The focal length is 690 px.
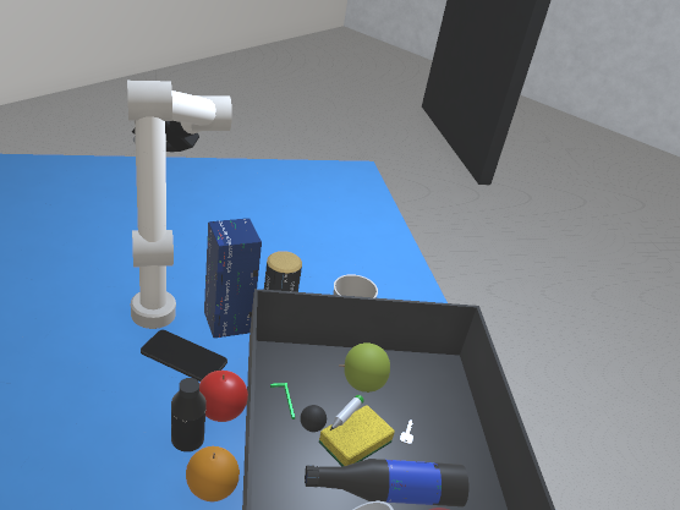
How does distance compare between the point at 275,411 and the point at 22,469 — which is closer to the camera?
the point at 22,469

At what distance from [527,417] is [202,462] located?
4.468 ft

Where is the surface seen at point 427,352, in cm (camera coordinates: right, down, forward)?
(16.1, 18.3, 130.2)

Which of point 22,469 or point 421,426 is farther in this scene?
point 421,426

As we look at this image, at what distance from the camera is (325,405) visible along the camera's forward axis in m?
1.153

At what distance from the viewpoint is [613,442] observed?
6.714 feet

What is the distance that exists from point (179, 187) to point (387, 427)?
85.0 centimetres

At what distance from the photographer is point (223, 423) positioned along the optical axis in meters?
1.087

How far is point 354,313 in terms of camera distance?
4.044ft

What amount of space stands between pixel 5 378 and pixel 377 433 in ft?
2.019

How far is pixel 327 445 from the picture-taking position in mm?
1069

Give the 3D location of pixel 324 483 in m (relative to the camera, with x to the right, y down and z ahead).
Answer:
(-0.022, 0.329, 0.985)

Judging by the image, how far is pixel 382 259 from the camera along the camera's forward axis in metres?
1.535

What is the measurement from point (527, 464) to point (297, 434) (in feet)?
1.129

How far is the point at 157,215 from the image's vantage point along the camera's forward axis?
1.138 m

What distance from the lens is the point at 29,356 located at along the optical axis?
113.3cm

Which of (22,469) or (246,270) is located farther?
(246,270)
